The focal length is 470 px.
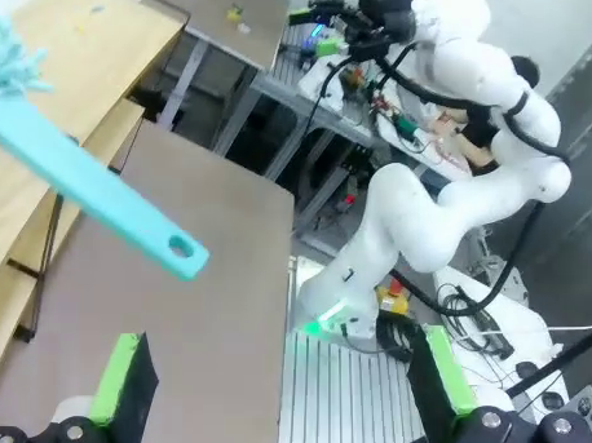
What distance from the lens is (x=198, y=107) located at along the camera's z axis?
2.852 m

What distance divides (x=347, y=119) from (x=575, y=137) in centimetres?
231.2

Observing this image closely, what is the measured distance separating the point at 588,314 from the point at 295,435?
2.542 m

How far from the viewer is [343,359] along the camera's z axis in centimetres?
107.7

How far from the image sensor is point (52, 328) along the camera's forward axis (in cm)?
60.3

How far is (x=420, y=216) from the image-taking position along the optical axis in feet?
2.969

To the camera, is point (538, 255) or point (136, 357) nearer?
point (136, 357)

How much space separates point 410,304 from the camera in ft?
4.261

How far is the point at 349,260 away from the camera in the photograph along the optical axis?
102.5 cm

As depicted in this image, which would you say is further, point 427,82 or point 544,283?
point 544,283

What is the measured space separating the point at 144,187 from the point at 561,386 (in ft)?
4.626

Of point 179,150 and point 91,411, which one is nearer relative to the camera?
point 91,411

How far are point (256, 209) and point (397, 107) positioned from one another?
1495 millimetres

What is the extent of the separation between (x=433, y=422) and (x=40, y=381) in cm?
59.6

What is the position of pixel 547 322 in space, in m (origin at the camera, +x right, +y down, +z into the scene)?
(1.705, 0.685, 2.824)

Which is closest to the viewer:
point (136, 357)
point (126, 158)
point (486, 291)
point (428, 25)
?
point (136, 357)

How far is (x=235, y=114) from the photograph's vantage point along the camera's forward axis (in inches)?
79.06

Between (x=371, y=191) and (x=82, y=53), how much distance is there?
0.665m

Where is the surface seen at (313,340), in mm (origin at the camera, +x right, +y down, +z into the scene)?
(41, 275, 1064)

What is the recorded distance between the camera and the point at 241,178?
1.080 meters

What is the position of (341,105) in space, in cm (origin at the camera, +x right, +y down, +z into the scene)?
(20.6, -52.0, 205.1)

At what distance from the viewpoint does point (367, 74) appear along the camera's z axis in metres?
2.505

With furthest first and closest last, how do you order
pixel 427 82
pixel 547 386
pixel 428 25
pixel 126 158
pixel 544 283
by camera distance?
pixel 544 283
pixel 547 386
pixel 126 158
pixel 427 82
pixel 428 25
